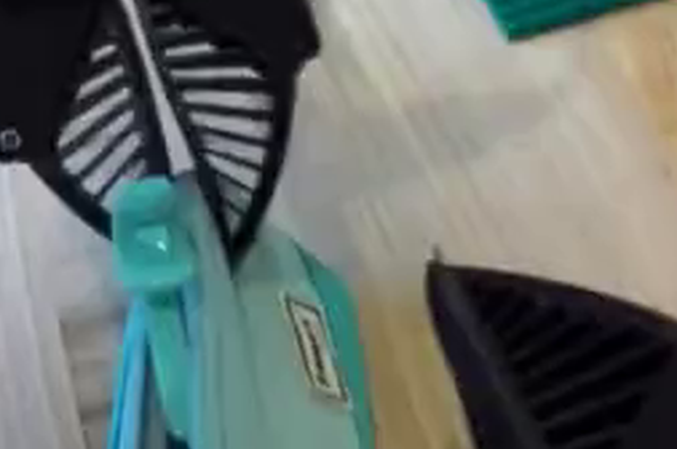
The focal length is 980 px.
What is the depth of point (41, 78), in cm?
23.9
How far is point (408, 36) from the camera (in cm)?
39.3
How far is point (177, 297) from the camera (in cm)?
22.7
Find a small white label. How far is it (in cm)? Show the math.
Position in the image: (309, 324)
Edge pixels: (301, 301), (330, 398)
Apparent span = √((330 - 301)² + (398 - 301)²) = 101 px
Actual span ≈ 3.0 cm
Distance = focal length · actual span / apparent span = 980 · 3.0 / 101 = 29.1 cm
